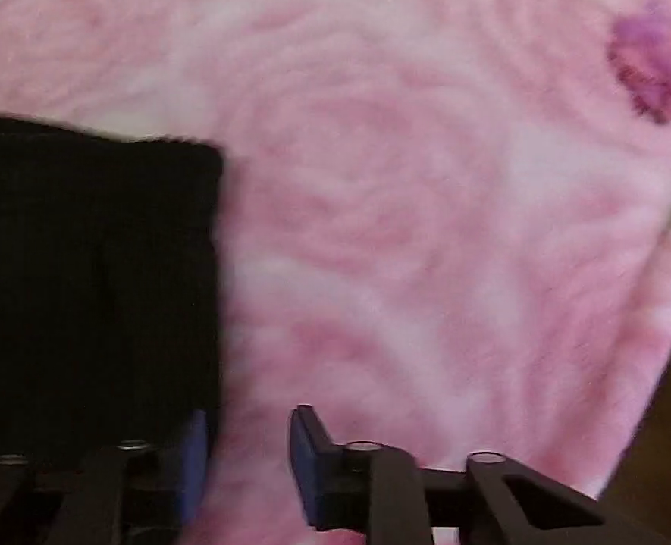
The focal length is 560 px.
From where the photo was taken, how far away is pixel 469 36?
22.3cm

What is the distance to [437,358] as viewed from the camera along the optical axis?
0.20 meters

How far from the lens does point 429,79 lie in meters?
0.22

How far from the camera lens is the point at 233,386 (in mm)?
200

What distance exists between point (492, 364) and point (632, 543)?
0.13 meters

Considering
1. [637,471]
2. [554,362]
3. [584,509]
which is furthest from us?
[637,471]

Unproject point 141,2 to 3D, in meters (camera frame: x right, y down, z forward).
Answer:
(-0.089, -0.133, 0.245)

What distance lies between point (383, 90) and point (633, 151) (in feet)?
0.35

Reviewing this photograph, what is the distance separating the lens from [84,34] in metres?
0.24

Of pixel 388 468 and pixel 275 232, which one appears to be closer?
pixel 388 468

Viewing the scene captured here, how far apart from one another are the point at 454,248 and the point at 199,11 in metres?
0.16

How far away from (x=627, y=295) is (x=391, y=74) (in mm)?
126

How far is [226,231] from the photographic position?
213mm

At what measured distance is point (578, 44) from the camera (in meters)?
0.22

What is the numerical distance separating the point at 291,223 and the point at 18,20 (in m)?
0.20

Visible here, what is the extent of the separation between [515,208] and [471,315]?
0.144 ft

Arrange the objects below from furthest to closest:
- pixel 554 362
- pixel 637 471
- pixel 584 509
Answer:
pixel 637 471 → pixel 554 362 → pixel 584 509

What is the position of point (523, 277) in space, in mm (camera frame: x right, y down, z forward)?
(69, 1, 202)

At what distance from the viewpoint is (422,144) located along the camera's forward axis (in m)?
0.21

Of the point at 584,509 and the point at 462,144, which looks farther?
the point at 462,144

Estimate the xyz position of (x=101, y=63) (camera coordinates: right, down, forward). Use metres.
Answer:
(-0.105, -0.100, 0.239)

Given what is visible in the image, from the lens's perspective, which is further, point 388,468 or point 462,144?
point 462,144

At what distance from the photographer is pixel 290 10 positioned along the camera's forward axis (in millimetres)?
234
